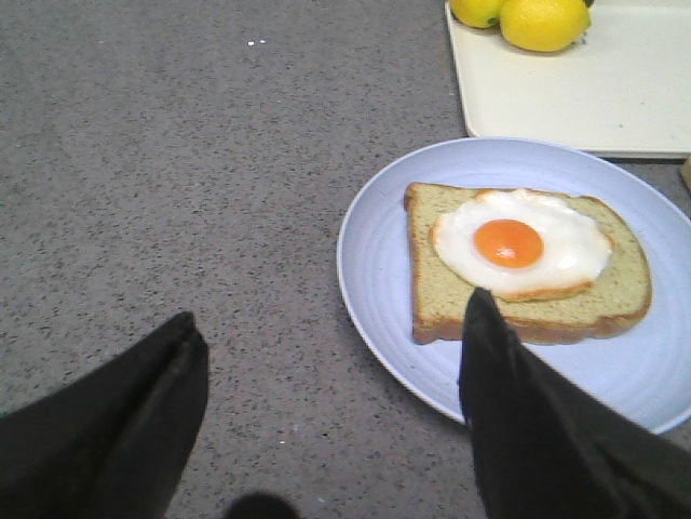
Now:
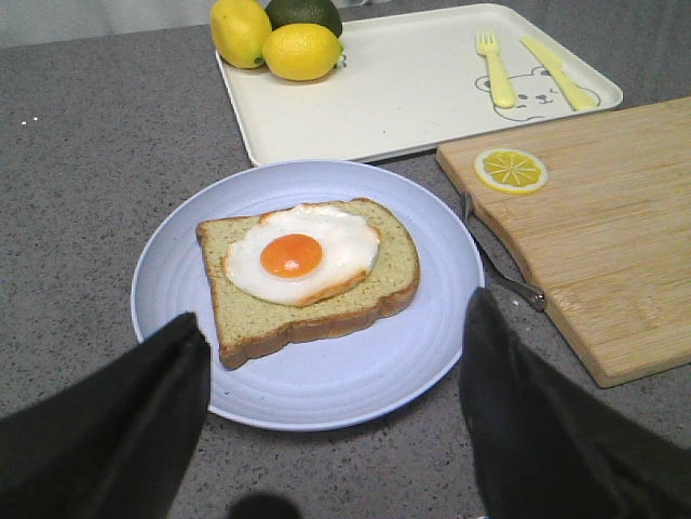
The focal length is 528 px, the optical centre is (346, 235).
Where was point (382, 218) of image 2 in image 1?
[613, 226]
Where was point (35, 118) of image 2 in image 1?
[262, 40]
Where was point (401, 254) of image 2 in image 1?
[631, 273]
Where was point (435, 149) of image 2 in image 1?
[683, 160]
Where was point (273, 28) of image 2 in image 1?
out of view
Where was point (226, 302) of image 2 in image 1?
[428, 273]
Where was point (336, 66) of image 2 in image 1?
[574, 42]
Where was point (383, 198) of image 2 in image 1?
[615, 203]
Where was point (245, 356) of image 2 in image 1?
[437, 335]
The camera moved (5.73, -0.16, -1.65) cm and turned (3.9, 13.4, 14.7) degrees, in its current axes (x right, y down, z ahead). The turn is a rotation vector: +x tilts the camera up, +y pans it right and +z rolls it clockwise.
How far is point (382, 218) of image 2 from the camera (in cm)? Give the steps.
Match in image 1: (613, 226)
Lens distortion: small
Corrected for the turn = (613, 226) rotated by (-3.9, -13.4, -14.7) degrees = (467, 214)
Shift in x = 467 - 382 = 85 px
Pixels from centre = 467 - 346 = 121 px
Depth = (focal length × move right - pixels from centre × move ahead) / shift = (528 × 5.73 - 121 × (-1.65)) / 85 = (3025.44 - (-199.65)) / 85 = 3225.09 / 85 = 37.9 cm
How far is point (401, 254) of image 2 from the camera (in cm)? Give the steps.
Match in image 1: (631, 273)
Lens distortion: small
Corrected for the turn = (631, 273) rotated by (-3.9, -13.4, -14.7) degrees = (493, 252)
Shift in x = 493 - 401 = 92 px
Pixels from centre = 493 - 346 = 147 px
Depth = (focal length × move right - pixels from centre × move ahead) / shift = (528 × 5.73 - 147 × (-1.65)) / 92 = (3025.44 - (-242.55)) / 92 = 3267.99 / 92 = 35.5 cm
